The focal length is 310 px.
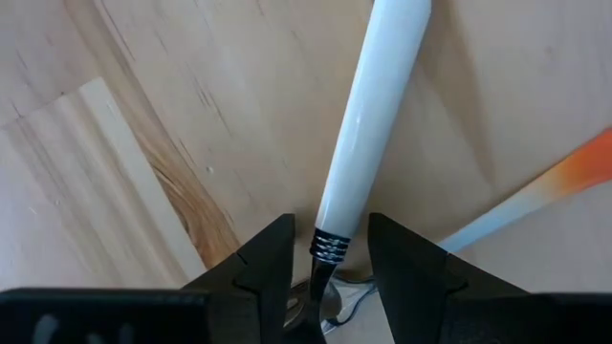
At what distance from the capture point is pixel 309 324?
0.099m

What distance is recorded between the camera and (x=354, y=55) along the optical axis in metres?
0.099

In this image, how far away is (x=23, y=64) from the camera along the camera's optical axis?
10.1 centimetres

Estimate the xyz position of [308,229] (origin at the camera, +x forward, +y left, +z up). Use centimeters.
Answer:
(10.4, 0.0, -1.9)

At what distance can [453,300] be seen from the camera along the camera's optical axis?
0.186 feet

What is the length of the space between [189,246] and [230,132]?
1.62 inches

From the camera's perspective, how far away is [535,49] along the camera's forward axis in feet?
0.321

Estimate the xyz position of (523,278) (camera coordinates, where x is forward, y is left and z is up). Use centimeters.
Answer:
(10.4, -7.3, -3.5)

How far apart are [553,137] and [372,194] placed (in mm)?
62

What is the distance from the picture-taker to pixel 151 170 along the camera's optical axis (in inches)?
4.06

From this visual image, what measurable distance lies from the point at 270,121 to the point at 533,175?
0.291 ft

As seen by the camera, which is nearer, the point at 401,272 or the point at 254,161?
the point at 401,272

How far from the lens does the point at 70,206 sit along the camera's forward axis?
0.105 metres

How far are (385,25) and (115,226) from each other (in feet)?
0.353

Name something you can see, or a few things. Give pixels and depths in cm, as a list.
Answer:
- white-handled utensil (368, 134): 9.0 cm
- orange-tipped handle (535, 195): 10.1 cm

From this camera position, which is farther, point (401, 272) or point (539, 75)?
point (539, 75)

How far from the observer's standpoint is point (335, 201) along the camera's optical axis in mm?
93
